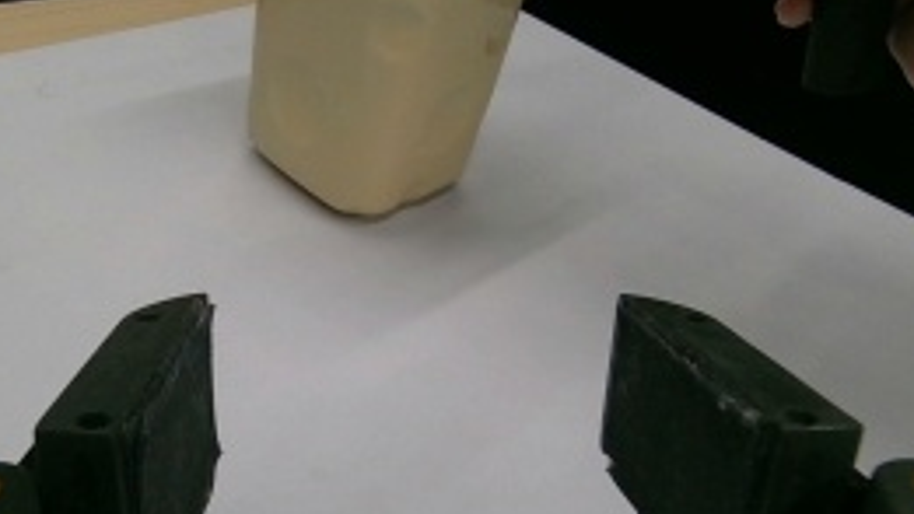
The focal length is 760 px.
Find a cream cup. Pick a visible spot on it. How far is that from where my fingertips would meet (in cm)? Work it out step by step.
Where the fingertips would meet: at (433, 396), depth ≈ 11.2 cm
Cream cup: at (386, 68), depth ≈ 26.5 cm
Forward = object depth - fingertip depth = 26.5 - 11.2 = 15.3 cm
Right of the fingertips ≈ -0.1 cm
Down from the fingertips ≈ -10.6 cm
Straight-line distance = √(forward² + right² + down²) = √(15.3² + (-0.1)² + (-10.6)²) = 18.6 cm
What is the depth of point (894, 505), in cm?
7.0
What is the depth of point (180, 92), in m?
0.37
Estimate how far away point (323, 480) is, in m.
0.23
